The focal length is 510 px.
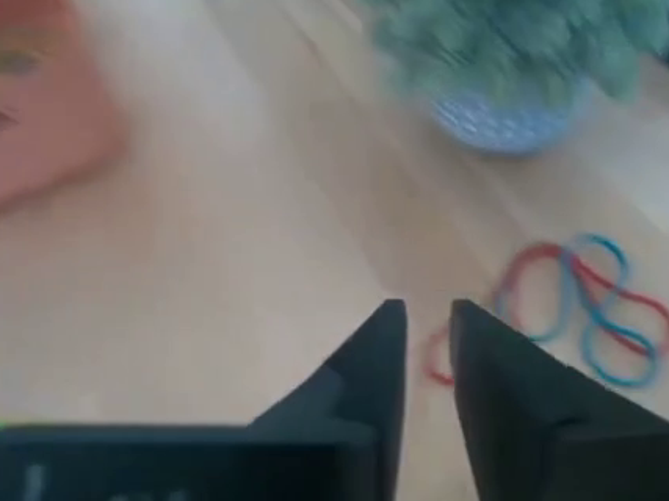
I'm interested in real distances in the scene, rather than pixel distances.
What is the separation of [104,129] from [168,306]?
121mm

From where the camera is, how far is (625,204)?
0.266m

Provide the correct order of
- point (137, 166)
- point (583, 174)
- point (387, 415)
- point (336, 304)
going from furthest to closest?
point (137, 166)
point (583, 174)
point (336, 304)
point (387, 415)

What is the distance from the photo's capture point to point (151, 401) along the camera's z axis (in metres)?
0.240

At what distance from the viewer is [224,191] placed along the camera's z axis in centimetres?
30.6

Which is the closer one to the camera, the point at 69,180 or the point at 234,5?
the point at 69,180

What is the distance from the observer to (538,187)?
0.919ft

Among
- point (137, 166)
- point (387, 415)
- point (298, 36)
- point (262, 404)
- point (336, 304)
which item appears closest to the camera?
point (387, 415)

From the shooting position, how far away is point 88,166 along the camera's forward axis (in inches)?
12.99

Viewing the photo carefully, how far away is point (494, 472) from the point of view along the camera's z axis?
75mm

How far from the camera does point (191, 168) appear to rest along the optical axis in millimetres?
319

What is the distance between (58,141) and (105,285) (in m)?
0.089

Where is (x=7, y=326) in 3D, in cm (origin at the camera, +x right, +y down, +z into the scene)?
(-16.5, 3.8, 27.3)

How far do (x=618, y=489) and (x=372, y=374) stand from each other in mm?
34

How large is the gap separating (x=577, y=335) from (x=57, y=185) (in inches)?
12.11

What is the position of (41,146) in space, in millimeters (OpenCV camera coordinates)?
(-161, -58, 295)

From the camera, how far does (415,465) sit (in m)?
0.209

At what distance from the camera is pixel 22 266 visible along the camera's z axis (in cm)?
29.3

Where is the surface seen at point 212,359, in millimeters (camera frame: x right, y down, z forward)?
(-57, 52, 248)

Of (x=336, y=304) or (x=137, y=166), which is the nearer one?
(x=336, y=304)

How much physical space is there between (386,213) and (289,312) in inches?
3.03

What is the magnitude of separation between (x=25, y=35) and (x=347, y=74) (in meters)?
0.266

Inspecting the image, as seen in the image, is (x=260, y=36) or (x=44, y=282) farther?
(x=260, y=36)
